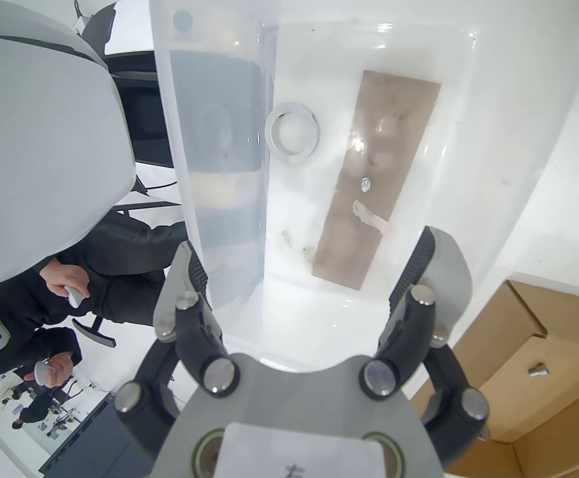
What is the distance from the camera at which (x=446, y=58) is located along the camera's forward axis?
13.7 centimetres

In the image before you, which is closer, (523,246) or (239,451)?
(239,451)

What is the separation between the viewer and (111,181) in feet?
0.740

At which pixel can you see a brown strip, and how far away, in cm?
(398, 113), 16.4 cm

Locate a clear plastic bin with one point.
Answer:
(488, 137)

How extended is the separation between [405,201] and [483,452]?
45.1 centimetres

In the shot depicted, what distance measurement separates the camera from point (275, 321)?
0.347 metres

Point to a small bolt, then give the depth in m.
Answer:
(364, 185), 0.201 m

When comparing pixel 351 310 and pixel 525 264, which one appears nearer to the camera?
pixel 525 264

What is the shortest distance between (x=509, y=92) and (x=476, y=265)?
15.2cm

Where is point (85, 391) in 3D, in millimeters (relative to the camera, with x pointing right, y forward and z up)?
(-4246, 4295, -3171)

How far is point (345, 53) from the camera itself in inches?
6.07

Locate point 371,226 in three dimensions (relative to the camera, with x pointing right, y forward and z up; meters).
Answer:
(0.088, 0.219, 0.013)

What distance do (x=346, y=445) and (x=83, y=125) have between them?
0.274m

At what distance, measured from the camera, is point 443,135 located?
0.530 ft

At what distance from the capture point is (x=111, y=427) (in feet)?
11.490

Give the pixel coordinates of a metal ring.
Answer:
(292, 132)

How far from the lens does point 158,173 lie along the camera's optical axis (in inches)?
28.66

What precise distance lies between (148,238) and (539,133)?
97.2 centimetres

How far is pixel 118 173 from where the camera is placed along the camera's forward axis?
23.2cm

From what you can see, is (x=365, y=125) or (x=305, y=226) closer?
(x=365, y=125)
